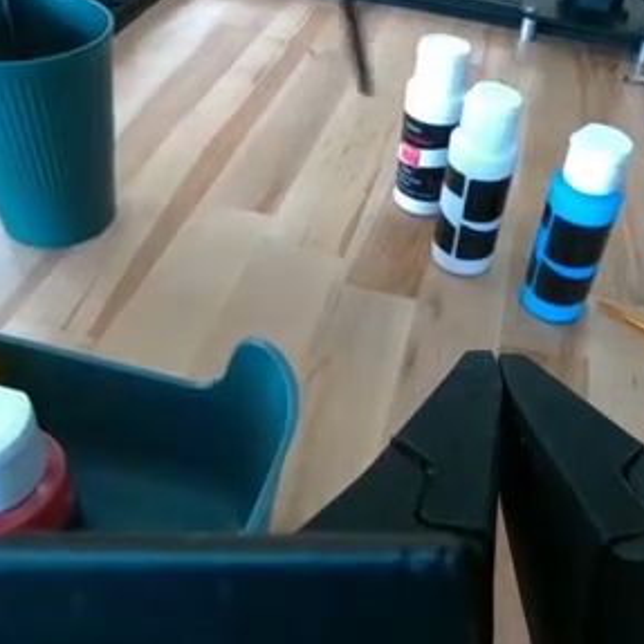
Hey, how wide's the blue paint bottle at 586,189? Answer in a sentence.
The estimated width of the blue paint bottle at 586,189 is 0.032 m.
what is distance between the teal cup at 28,86 and the blue paint bottle at 586,189
Answer in a sentence.
Taking depth into account, the teal cup at 28,86 and the blue paint bottle at 586,189 are 0.241 m apart.
